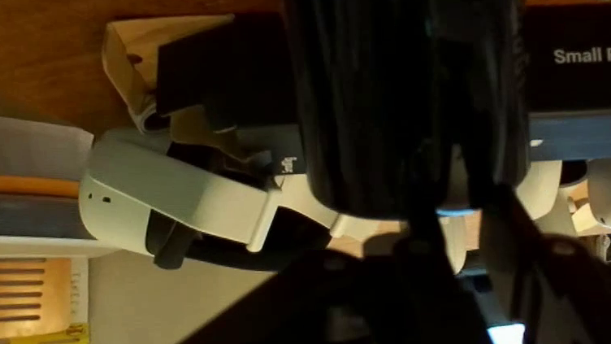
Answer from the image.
Report the depth value at the spot at (47, 266). In inches, please. Return JSON.
=> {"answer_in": 87.3}
Report the depth value at the mug near (392, 54). In inches, please. Return JSON.
=> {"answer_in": 5.7}
At what distance from the camera does the spot at (496, 228) appear (inches)? Return JSON.
=> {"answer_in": 5.7}
Let me know the depth of the spot at (45, 207). In inches, please. Return JSON.
=> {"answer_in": 73.8}
Need depth of the spot at (552, 241) from the camera. In inches, please. Return JSON.
=> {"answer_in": 4.9}
What's the camera's distance to the spot at (336, 252) (inches)? Return JSON.
=> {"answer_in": 4.8}
